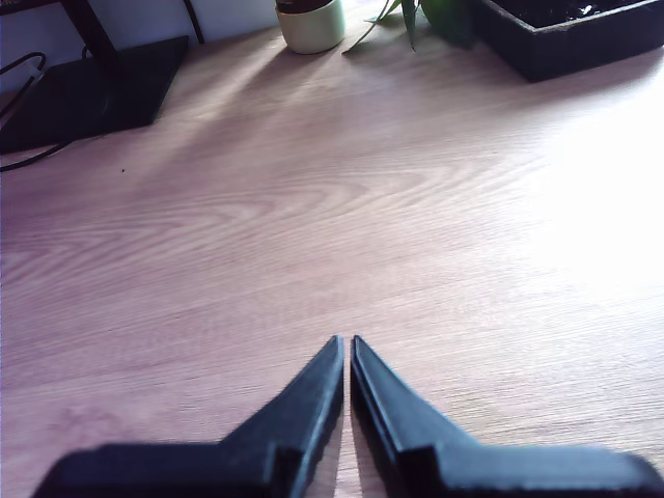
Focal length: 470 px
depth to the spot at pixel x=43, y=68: 558 mm
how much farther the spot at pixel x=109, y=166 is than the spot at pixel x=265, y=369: 164 mm
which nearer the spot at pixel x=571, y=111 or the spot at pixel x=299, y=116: the spot at pixel x=571, y=111
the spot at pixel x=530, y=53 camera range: 343 mm
